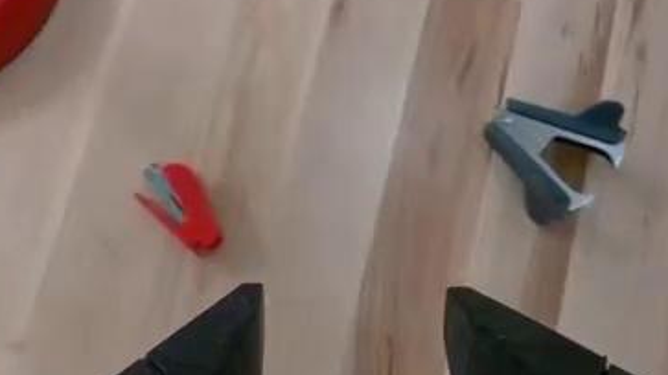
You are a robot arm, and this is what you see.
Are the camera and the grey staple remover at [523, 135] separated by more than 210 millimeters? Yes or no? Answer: Yes
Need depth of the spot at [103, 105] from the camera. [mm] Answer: Roughly 269 millimeters.
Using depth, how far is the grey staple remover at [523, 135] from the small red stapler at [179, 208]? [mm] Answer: About 151 millimeters.
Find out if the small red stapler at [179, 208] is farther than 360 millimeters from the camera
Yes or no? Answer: No
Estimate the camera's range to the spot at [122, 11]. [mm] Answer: Depth: 279 millimeters.
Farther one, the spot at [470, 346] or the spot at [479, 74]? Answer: It's the spot at [479, 74].
